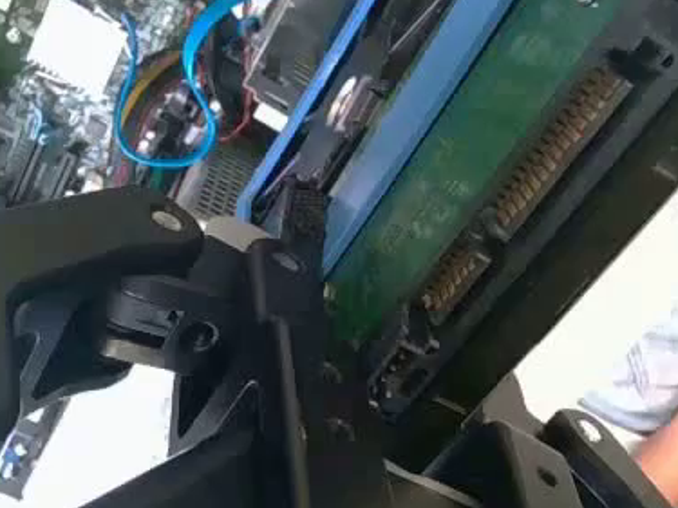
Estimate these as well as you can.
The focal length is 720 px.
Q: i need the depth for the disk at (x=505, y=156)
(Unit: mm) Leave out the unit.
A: 103
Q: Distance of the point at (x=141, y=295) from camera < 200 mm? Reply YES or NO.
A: YES
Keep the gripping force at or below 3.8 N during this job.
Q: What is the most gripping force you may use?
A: 3.8 N
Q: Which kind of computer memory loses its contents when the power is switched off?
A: RAM (volatile memory)
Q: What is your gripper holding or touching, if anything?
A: A drive with a green circuit board
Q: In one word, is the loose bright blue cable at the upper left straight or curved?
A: Curved
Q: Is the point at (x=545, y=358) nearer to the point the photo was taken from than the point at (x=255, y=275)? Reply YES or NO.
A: NO
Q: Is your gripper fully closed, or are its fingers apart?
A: Fingers apart, not fully closed
